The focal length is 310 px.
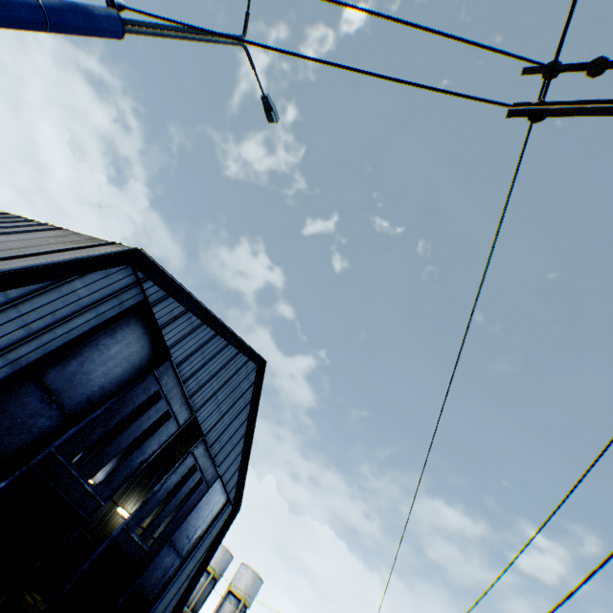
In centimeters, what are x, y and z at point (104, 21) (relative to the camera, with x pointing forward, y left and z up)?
(289, 190, 269)

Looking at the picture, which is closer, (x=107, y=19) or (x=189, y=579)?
(x=107, y=19)

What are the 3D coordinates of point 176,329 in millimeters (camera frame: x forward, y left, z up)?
(15297, 6477, -1123)

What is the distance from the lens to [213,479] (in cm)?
2116

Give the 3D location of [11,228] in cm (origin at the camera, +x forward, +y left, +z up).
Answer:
(1415, 1364, 360)

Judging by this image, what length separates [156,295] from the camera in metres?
13.8

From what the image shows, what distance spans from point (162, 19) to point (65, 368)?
1301 cm

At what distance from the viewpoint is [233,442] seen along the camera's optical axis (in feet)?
73.7

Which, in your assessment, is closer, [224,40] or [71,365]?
[224,40]

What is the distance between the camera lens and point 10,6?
236 cm

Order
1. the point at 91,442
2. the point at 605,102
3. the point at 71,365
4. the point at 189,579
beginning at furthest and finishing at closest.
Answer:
1. the point at 189,579
2. the point at 91,442
3. the point at 71,365
4. the point at 605,102

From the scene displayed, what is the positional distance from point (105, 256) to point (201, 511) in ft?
62.2

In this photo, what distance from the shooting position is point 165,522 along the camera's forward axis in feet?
83.6

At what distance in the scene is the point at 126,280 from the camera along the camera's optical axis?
12.5 metres

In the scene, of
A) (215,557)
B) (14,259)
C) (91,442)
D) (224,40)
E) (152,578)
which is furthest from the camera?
(215,557)

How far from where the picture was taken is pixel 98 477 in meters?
29.0

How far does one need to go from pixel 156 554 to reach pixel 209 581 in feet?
119

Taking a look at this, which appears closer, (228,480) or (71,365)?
(71,365)

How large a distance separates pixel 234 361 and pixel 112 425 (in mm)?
7819

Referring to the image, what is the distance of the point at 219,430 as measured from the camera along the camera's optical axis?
20.7 metres

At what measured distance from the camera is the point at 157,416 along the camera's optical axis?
15.5 meters

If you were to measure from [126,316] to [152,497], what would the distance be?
1073cm

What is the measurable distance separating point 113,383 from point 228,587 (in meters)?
46.0
